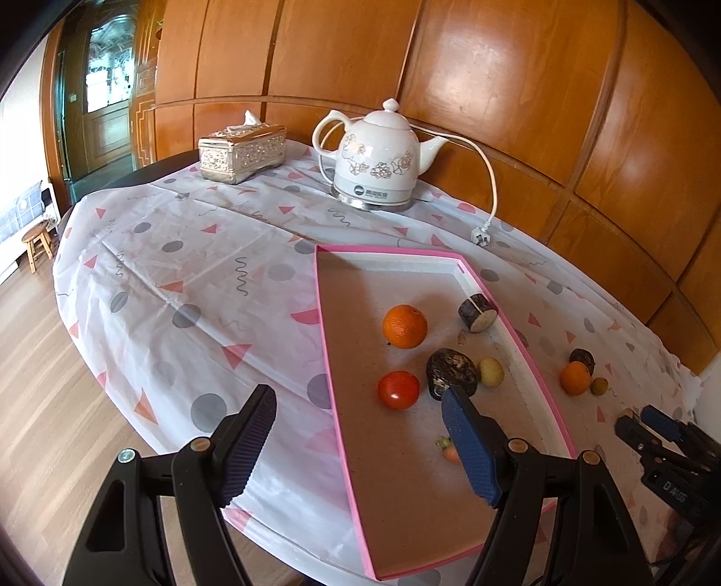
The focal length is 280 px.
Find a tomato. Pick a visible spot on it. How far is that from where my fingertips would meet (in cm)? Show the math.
Where the fingertips would meet: at (357, 386), depth ~ 13.1 cm
Tomato: at (399, 389), depth ~ 18.9 cm
Ahead = object depth - fingertip depth = 18.9 - 13.1 = 5.8 cm
Right of the fingertips ~ 2.9 cm
Down from the fingertips ~ 1.9 cm
Distance = sqrt(ahead**2 + right**2 + down**2) = sqrt(5.8**2 + 2.9**2 + 1.9**2) = 6.8 cm
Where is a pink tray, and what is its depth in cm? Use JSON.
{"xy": [419, 515], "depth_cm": 14.3}
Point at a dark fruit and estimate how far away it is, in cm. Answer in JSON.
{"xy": [449, 369], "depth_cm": 20.3}
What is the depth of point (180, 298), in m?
0.235
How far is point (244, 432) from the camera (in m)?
0.077
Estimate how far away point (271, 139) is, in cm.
46.8
